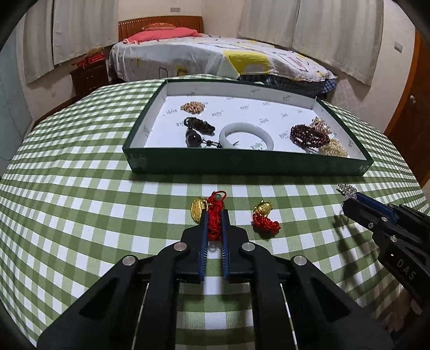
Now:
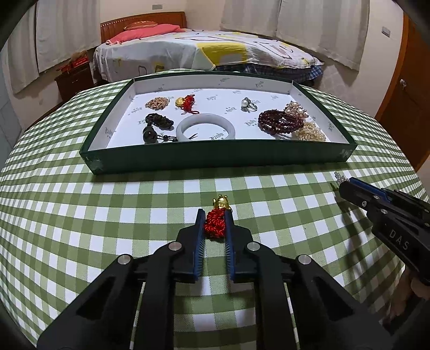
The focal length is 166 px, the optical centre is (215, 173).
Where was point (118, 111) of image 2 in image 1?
[154, 110]
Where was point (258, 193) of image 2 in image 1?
[295, 201]
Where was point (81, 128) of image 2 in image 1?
[109, 124]
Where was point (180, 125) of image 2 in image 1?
[223, 132]
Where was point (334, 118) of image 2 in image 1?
[353, 135]
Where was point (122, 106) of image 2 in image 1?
[156, 106]
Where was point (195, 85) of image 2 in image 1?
[227, 93]
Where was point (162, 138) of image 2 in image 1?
[205, 142]
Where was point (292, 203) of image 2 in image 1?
[322, 210]
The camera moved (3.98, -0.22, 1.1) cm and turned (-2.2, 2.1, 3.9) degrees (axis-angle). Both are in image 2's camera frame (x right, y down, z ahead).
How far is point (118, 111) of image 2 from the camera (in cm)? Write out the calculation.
In image 1: (154, 110)
Lens distortion: too large to triangulate
Depth by eye ≈ 20.7 cm
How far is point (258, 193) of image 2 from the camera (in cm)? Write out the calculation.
In image 1: (295, 201)
Lens distortion: too large to triangulate
Depth by eye ≈ 14.8 cm
